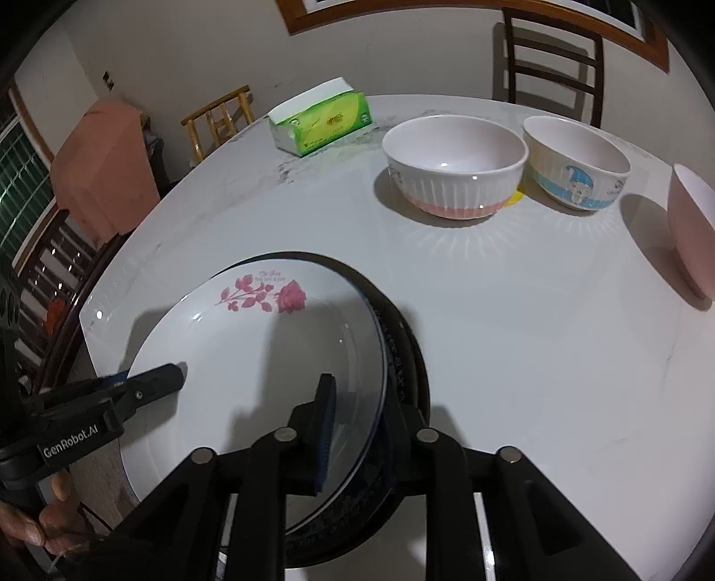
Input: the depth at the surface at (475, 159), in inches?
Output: 8.3
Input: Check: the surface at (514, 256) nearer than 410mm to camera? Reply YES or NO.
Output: YES
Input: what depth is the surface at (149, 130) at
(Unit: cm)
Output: 139.0
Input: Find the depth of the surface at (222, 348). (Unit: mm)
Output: 172
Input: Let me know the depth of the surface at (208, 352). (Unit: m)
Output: 0.171
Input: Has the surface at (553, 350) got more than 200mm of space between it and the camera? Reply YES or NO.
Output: NO
